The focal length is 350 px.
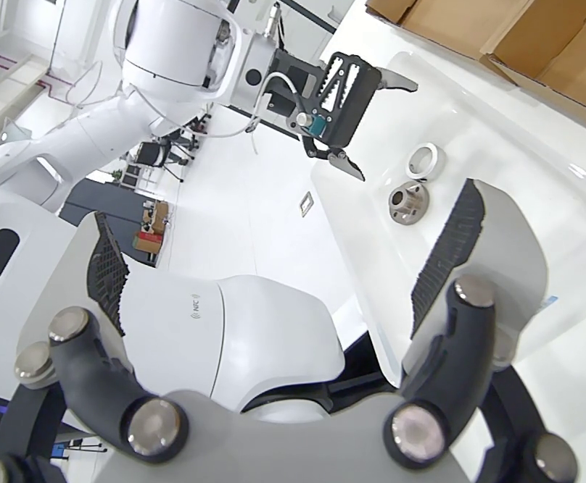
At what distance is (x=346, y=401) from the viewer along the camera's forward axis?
0.526m

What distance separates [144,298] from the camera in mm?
437

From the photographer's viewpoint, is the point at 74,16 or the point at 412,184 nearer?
the point at 412,184

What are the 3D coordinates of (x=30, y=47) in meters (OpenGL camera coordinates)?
(-4.399, 3.181, -5.172)

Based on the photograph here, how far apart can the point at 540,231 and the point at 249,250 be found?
2.578m

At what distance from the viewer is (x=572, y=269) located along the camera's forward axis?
0.902 feet

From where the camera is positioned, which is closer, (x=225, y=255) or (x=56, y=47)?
(x=225, y=255)

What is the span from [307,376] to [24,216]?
1.316ft

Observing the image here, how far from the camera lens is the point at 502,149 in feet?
1.137

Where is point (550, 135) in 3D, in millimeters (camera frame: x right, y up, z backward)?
(240, 98, -308)

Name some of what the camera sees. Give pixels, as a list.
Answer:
- ring (426, 161)

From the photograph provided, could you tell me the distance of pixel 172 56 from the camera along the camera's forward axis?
0.288 m

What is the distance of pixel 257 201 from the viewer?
2.937 m

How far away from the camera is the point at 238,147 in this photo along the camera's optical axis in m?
3.736

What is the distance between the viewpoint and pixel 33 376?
0.078 metres

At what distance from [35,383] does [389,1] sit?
65.1cm

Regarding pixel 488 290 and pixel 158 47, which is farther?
pixel 158 47

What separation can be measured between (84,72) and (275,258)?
532.7 centimetres
